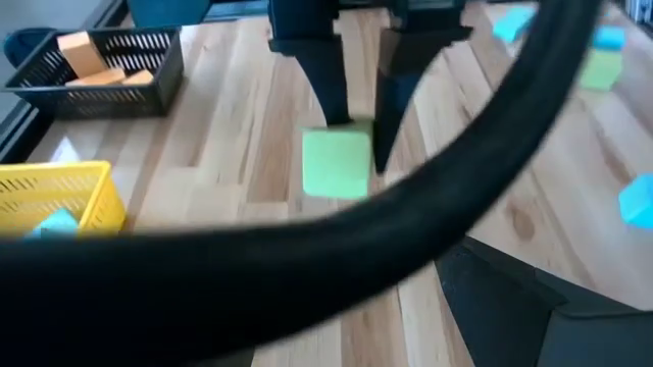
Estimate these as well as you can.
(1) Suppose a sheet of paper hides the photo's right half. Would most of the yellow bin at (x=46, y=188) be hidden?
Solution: No
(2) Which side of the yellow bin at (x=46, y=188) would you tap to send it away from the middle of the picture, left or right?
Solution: Right
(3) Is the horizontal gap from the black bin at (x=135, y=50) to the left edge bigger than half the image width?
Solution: No
